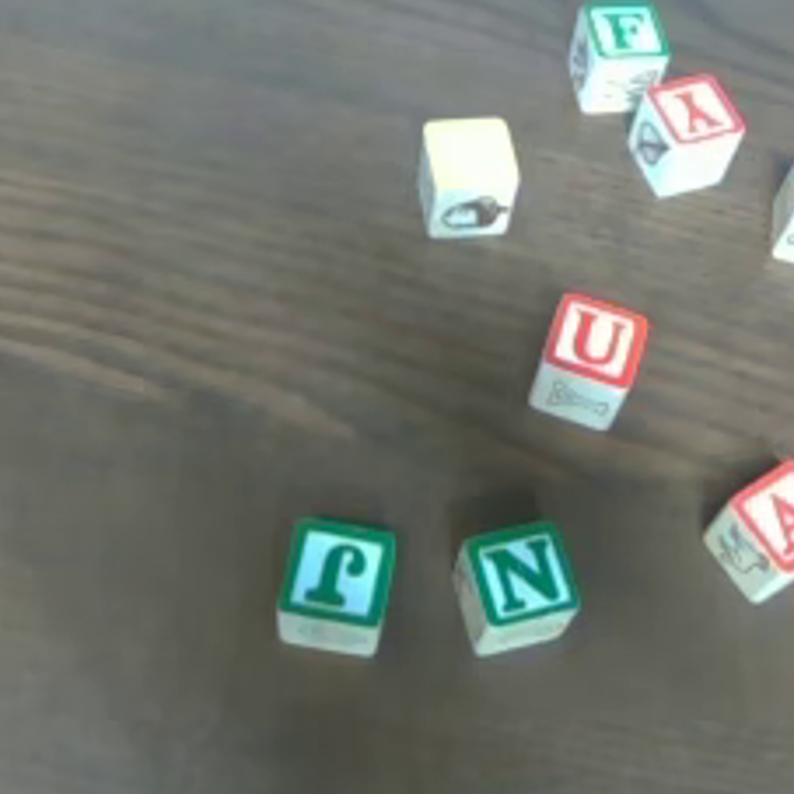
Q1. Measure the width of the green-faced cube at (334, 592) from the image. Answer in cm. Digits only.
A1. 2.9

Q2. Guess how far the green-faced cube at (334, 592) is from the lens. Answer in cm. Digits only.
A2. 32.8

